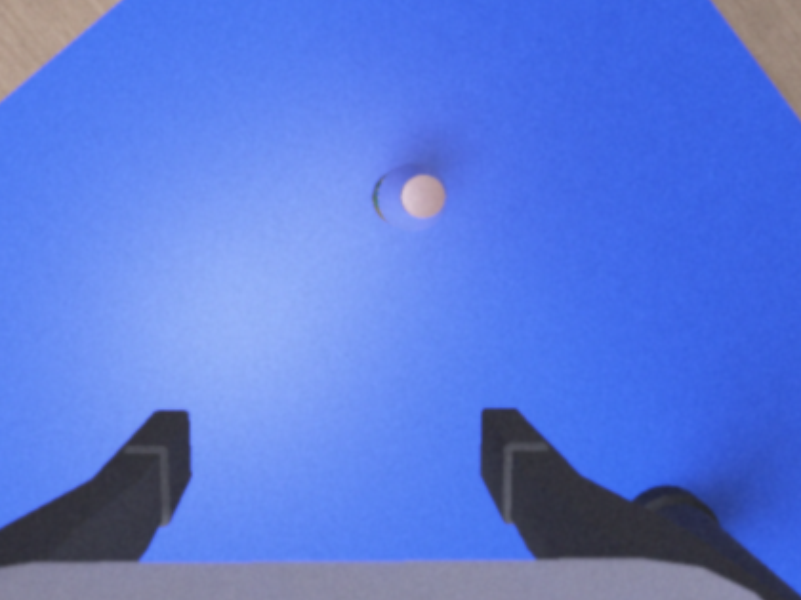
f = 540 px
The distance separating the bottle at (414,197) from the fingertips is 26 centimetres.
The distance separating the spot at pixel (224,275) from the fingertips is 41 centimetres.
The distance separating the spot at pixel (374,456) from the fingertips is 45 centimetres.
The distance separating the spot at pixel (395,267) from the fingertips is 40 centimetres.
